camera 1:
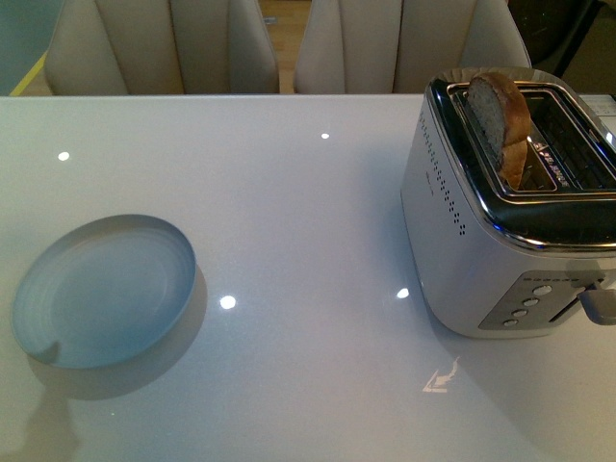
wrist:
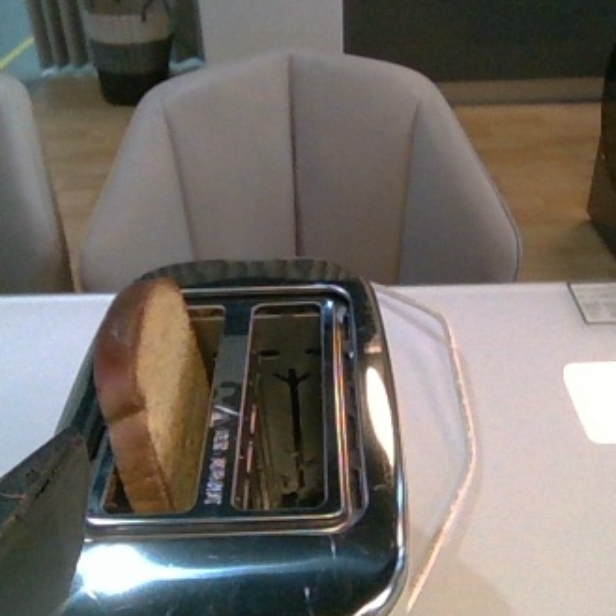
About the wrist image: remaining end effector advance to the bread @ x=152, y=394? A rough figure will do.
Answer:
Approximately 17 centimetres
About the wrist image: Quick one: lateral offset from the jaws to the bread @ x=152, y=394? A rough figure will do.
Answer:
Left: 8 centimetres
